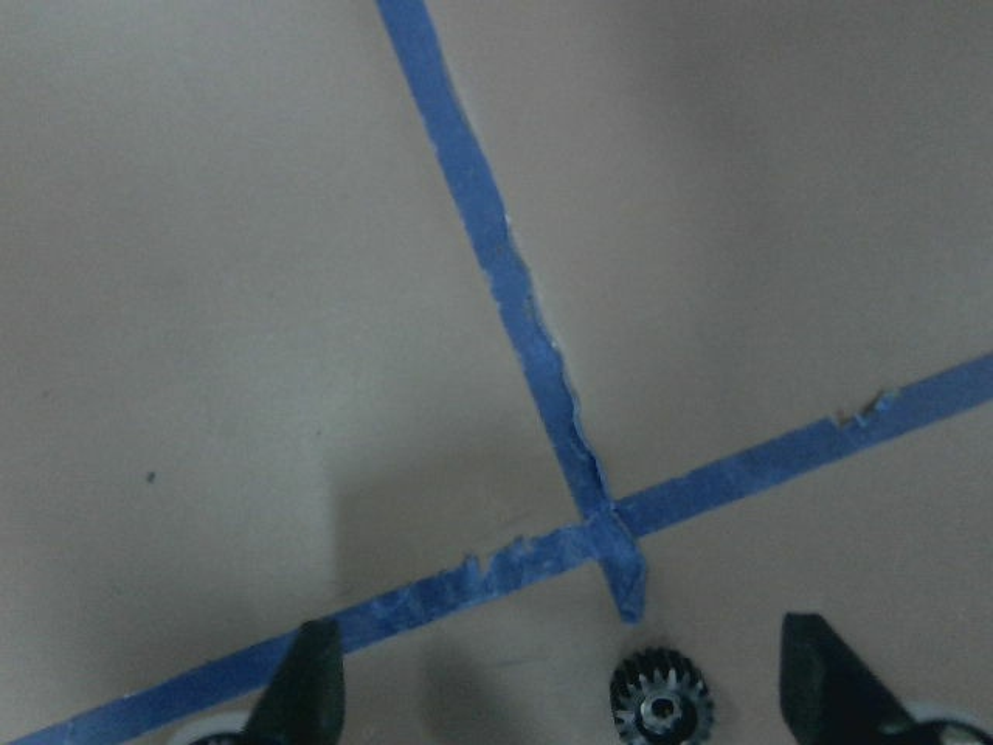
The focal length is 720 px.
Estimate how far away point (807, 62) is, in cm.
15.6
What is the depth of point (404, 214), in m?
0.162
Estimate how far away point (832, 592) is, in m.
0.164
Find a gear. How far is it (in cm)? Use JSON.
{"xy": [660, 697], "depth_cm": 16.1}
